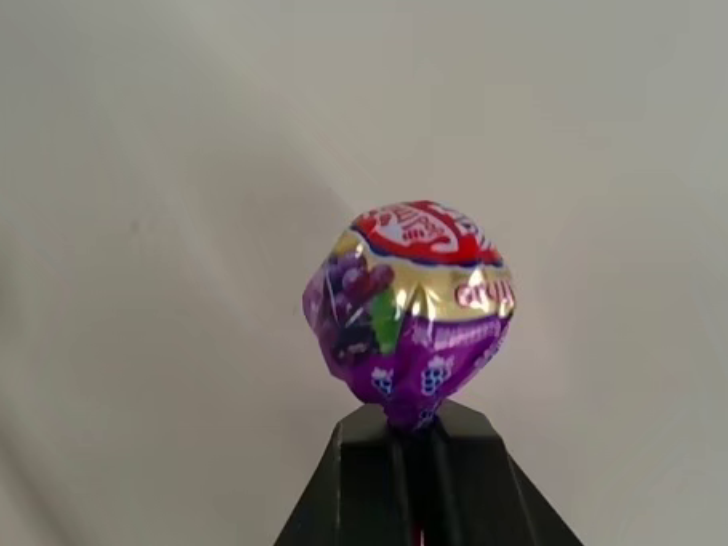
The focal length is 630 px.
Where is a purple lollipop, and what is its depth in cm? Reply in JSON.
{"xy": [412, 313], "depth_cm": 7.7}
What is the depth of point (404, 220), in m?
0.08
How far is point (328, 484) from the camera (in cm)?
7.4
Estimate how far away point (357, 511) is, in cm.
6.8
